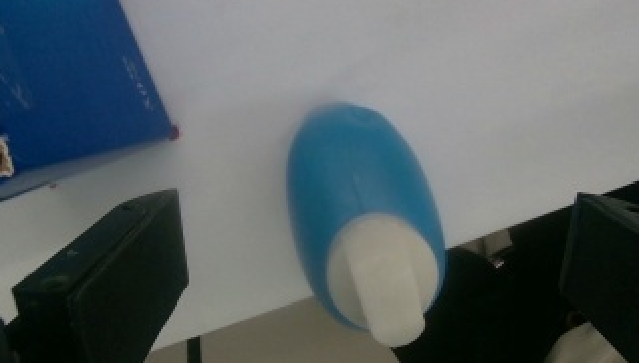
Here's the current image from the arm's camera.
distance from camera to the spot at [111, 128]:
8.5 in
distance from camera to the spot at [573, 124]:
12.5 in
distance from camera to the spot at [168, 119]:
11.9 in
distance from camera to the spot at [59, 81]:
7.2 in
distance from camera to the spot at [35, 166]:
5.9 in
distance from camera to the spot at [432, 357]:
19.9 in
